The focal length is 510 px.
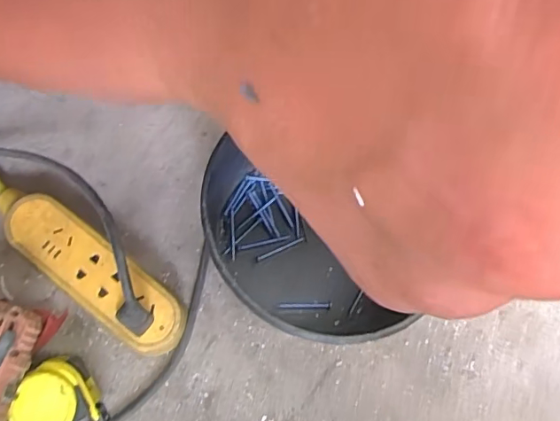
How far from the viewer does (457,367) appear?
17.34 inches

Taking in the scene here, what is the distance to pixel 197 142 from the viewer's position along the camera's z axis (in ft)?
1.540

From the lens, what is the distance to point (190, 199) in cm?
45.5

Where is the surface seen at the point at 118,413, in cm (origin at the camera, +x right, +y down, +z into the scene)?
(-12.8, 16.0, 39.7)

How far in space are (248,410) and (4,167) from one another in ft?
0.966

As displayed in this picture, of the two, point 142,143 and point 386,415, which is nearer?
point 386,415

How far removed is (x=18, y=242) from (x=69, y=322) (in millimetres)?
78

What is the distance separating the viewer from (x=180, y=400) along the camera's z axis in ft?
1.335

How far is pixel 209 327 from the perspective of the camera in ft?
1.401

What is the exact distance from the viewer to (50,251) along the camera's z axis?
396 millimetres

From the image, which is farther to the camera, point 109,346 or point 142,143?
point 142,143

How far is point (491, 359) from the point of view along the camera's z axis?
445 mm

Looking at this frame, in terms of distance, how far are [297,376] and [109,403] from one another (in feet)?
0.499

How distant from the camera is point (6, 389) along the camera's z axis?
1.092 ft

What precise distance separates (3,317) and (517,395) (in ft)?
1.326

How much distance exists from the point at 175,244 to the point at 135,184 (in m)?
0.068

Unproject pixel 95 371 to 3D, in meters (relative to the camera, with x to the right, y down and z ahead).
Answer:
(-0.149, 0.130, 0.403)

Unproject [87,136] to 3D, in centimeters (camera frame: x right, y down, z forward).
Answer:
(-17.9, -6.9, 46.1)

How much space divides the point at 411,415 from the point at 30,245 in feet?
1.101

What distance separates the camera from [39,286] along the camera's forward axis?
419 millimetres
